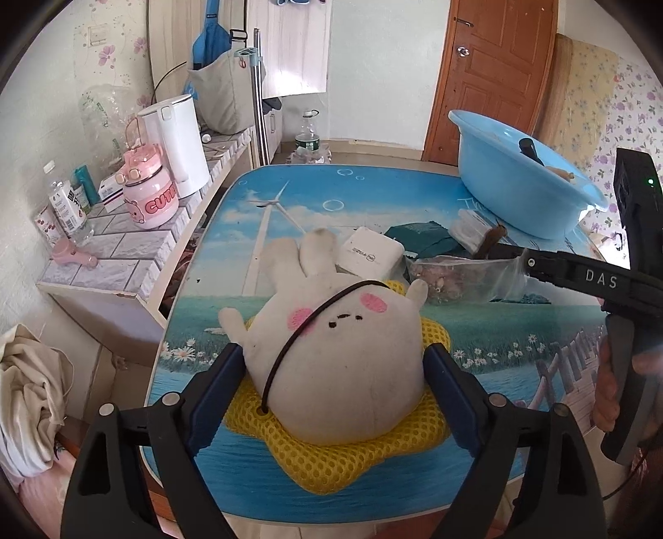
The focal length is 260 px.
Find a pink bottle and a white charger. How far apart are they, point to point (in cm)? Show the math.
Pink bottle: pixel (149, 199), depth: about 35.3 cm
White charger: pixel (371, 253), depth: about 16.8 cm
Gap in the image plane: about 37.4 cm
Depth gap = 35.3 - 16.8 = 18.5 cm
Straight-line distance = sqrt(gap in the image plane^2 + depth gap^2) = sqrt(37.4^2 + 18.5^2) = 41.7 cm
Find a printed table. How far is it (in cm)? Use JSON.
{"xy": [290, 207], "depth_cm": 24.6}
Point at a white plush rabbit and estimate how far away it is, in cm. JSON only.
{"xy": [340, 353], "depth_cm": 8.7}
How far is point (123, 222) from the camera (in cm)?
42.1
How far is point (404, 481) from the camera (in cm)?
9.6
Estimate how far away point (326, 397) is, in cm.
8.1
